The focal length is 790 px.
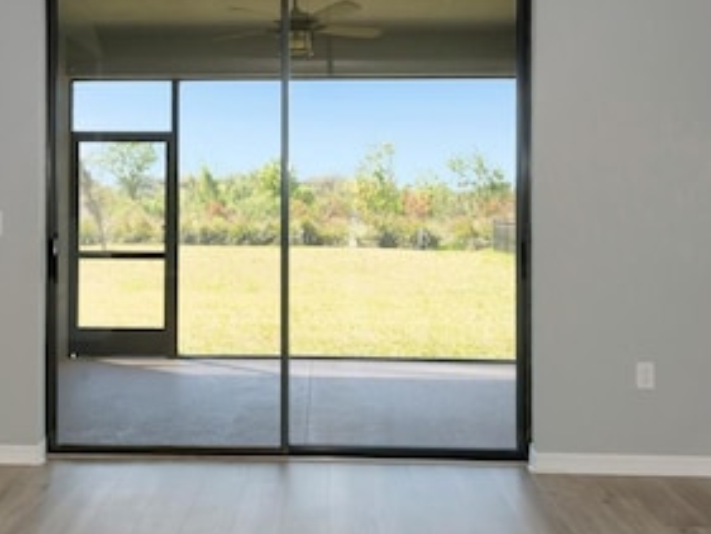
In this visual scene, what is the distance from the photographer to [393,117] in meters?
4.35

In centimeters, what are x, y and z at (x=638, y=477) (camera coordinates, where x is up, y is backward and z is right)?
(-96, -391, 131)

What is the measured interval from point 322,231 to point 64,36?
1698 mm

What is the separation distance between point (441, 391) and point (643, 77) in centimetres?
219

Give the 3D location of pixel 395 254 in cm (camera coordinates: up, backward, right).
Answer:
(8, -441, 21)

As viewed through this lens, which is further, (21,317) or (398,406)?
(398,406)

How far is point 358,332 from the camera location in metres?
4.72

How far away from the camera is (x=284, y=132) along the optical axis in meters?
3.98

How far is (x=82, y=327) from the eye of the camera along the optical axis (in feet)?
14.0

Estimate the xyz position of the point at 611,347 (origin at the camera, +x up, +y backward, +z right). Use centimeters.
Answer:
(-37, -390, 120)

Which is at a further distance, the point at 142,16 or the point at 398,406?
the point at 398,406

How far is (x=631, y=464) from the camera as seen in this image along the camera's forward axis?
3938mm

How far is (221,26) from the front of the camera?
3.99m

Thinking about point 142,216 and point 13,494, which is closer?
point 13,494

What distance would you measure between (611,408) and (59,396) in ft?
8.97

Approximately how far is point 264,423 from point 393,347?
100cm

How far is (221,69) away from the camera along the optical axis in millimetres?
4052

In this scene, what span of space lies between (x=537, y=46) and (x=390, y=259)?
1.38m

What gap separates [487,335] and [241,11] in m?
2.18

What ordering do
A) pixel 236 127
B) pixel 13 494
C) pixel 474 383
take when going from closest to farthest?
pixel 13 494 < pixel 236 127 < pixel 474 383

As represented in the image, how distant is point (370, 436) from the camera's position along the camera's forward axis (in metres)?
4.21

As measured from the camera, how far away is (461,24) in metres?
4.13

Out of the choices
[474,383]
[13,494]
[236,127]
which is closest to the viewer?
[13,494]
